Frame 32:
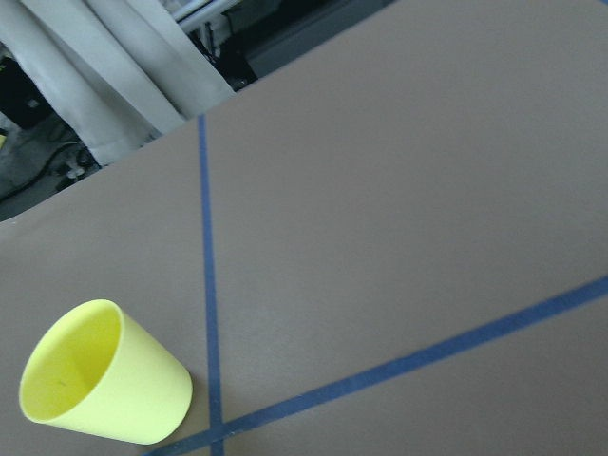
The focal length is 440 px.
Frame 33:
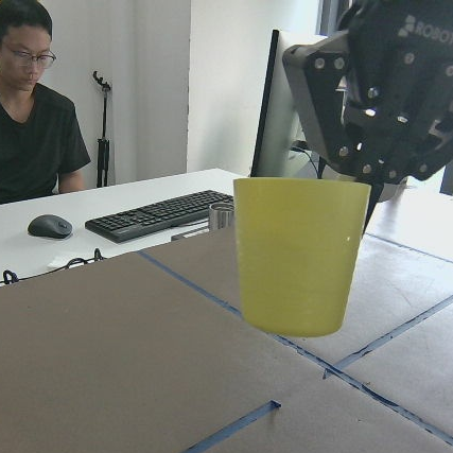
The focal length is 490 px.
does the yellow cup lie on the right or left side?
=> right
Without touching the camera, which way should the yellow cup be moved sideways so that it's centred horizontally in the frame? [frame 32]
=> right
